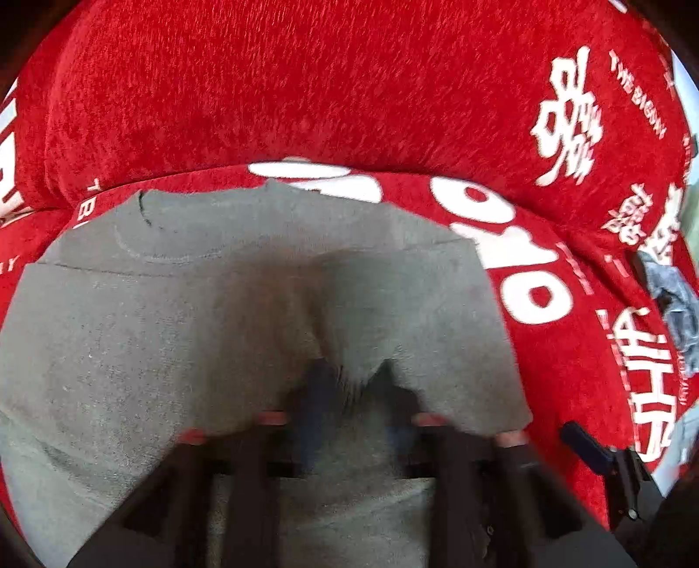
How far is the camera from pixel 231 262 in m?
0.166

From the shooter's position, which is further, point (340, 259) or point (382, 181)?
point (382, 181)

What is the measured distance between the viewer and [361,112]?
0.610 ft

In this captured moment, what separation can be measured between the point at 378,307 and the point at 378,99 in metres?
0.169

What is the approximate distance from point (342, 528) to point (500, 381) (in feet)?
0.404

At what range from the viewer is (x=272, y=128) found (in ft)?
0.626

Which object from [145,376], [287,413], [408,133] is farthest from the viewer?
[408,133]

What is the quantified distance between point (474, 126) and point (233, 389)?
0.937 ft

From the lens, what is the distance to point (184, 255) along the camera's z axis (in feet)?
0.537

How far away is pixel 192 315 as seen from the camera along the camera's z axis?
139mm

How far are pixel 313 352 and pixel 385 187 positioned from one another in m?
0.171

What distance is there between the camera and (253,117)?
0.576ft

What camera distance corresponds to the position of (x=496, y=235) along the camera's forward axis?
0.252m

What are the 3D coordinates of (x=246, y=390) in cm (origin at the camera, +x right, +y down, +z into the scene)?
(-5.4, 4.8, 12.7)

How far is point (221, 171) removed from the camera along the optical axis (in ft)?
0.718

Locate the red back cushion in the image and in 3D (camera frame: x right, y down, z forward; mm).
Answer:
(306, 88), at (-35, -164, 161)

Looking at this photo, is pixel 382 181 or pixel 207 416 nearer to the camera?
pixel 207 416

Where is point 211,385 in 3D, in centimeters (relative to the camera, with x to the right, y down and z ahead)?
(-7.4, 4.6, 12.3)
